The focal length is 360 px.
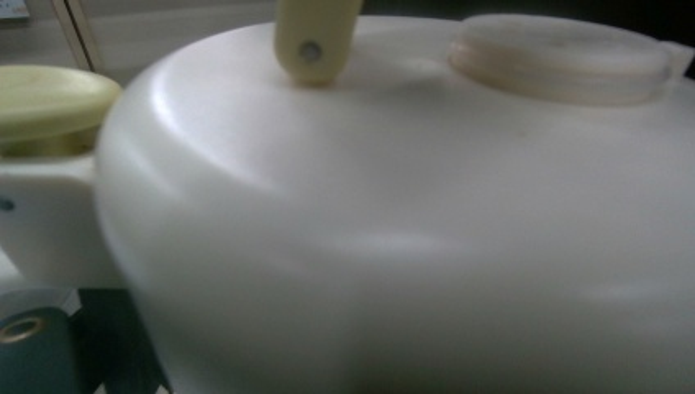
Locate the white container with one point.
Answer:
(394, 247)

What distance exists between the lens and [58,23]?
1002 millimetres

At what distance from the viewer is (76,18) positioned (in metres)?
1.02

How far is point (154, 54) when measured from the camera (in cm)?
119.5

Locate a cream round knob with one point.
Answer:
(51, 99)

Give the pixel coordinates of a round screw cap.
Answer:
[563, 56]

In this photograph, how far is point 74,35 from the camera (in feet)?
3.40
